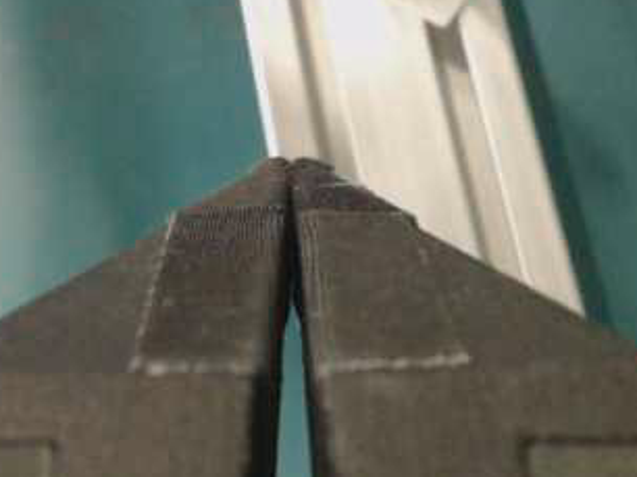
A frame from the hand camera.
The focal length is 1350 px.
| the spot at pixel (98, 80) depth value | 0.33 meters |
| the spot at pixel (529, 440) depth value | 0.09 meters |
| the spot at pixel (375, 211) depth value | 0.13 meters |
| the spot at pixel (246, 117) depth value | 0.33 meters |
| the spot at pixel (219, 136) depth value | 0.33 meters |
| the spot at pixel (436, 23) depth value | 0.30 meters |
